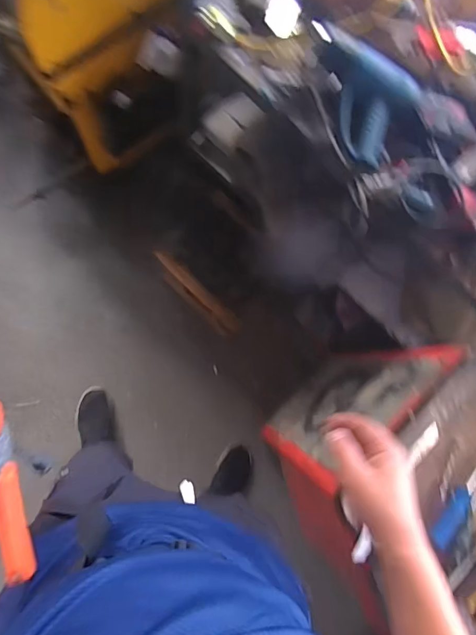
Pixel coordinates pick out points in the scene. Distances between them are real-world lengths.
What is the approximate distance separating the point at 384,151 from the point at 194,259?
0.56m

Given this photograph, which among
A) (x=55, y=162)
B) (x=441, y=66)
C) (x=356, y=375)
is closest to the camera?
(x=441, y=66)

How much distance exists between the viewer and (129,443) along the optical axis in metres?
1.32

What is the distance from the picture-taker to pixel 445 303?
46.81 inches

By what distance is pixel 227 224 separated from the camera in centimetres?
110.5

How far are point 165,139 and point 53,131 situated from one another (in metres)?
0.38

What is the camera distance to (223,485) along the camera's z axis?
4.170 ft

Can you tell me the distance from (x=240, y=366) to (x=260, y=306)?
0.23m

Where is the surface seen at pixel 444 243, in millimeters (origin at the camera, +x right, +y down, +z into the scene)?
(440, -157, 835)

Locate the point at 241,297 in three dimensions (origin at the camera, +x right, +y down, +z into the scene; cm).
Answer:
(1.1, -6.1, 118.7)

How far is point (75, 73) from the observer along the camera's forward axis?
885mm

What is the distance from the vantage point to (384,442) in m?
0.44

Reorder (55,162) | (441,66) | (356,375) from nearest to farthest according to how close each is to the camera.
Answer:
(441,66) → (356,375) → (55,162)

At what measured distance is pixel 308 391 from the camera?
1.15m

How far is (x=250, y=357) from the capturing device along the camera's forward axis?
1391 millimetres

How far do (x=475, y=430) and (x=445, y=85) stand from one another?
69.0 cm

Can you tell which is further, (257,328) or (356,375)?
(257,328)

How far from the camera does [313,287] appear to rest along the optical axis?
49.09 inches

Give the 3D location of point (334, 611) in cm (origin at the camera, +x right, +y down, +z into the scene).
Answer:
(25.1, 76.7, 101.1)

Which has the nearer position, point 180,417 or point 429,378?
point 429,378

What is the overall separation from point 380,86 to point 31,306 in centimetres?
124.1

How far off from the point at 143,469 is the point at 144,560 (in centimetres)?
107.1

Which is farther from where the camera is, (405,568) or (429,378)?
(429,378)
